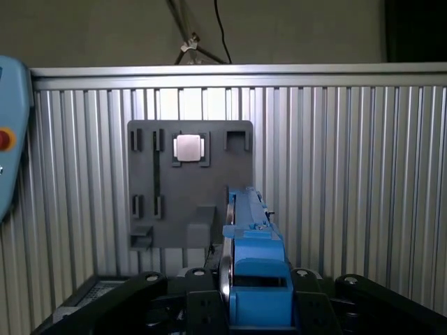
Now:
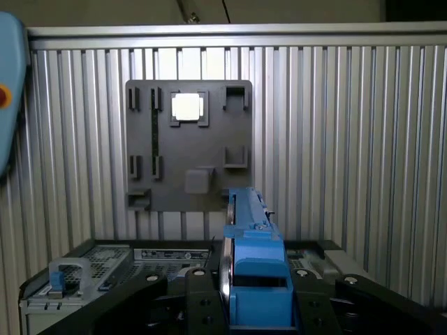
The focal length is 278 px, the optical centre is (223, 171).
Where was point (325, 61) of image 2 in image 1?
[325, 101]
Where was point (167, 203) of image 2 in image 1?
[169, 240]
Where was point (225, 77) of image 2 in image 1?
[226, 118]
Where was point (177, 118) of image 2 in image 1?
[179, 159]
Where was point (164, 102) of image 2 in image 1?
[166, 143]
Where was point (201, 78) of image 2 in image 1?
[202, 118]
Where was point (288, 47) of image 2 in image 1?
[288, 87]
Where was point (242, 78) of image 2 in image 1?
[243, 118]
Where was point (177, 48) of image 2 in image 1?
[178, 88]
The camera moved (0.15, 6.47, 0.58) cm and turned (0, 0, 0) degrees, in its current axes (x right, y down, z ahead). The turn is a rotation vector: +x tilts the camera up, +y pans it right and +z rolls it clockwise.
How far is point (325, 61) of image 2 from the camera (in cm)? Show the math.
Same point in image 1: (325, 101)
Lens distortion: small
With the camera's turn undone = (325, 101) rotated by (0, 0, 0) degrees = (325, 101)
Disparity in y = 101 - 61 = 40 px
Pixels from centre = 101 - 171 = -70 px
Depth = (focal length · move down - pixels from centre · move ahead) / disparity = (278 · 6.47 - (-70) · 0.58) / 40 = (1798.66 - (-40.6)) / 40 = 1839.26 / 40 = 46.0 cm
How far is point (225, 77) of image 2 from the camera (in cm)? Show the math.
Same point in image 1: (226, 118)
Lens distortion: small
With the camera's turn undone = (226, 118) rotated by (0, 0, 0) degrees = (226, 118)
Disparity in y = 118 - 77 = 41 px
Pixels from centre = 118 - 171 = -53 px
Depth = (focal length · move down - pixels from centre · move ahead) / disparity = (278 · 6.47 - (-53) · 0.58) / 41 = (1798.66 - (-30.74)) / 41 = 1829.4 / 41 = 44.6 cm
